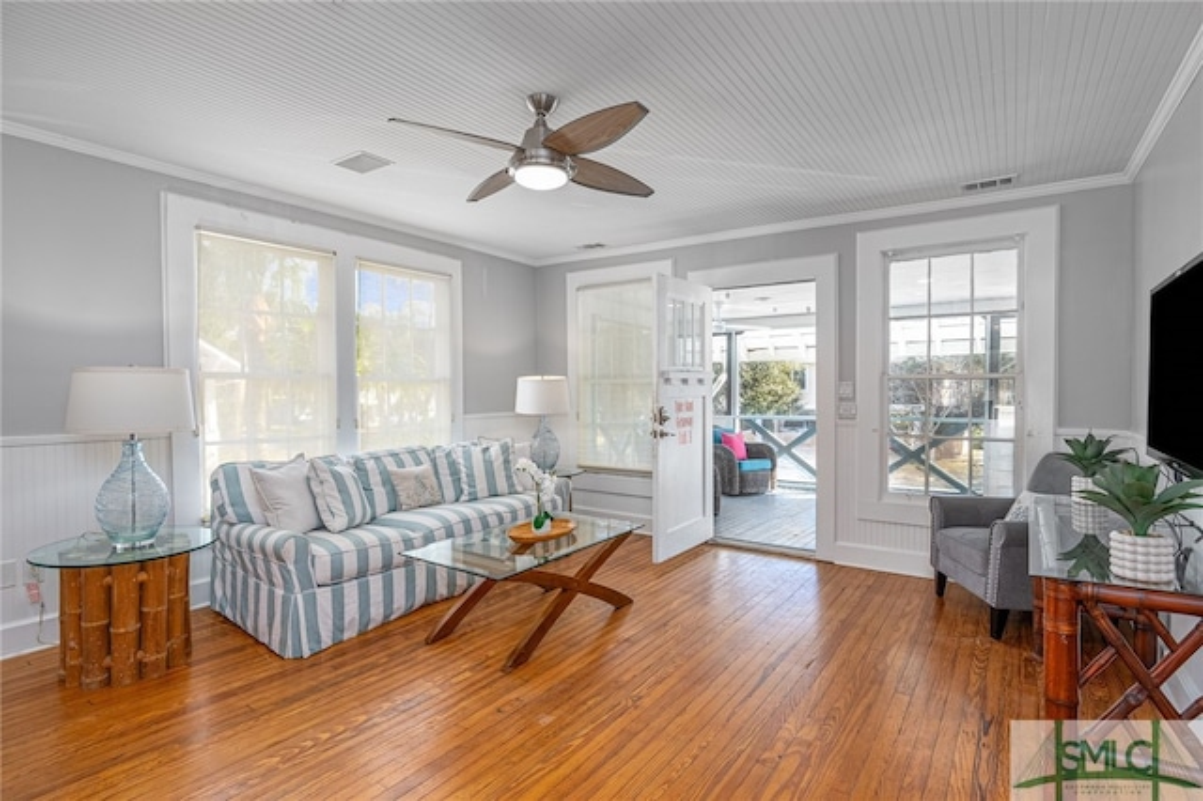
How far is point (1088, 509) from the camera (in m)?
2.365
